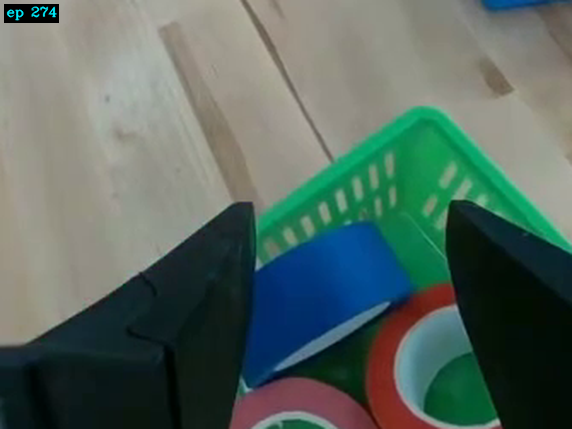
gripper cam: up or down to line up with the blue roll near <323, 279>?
Down.
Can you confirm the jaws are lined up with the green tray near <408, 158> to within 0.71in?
No.
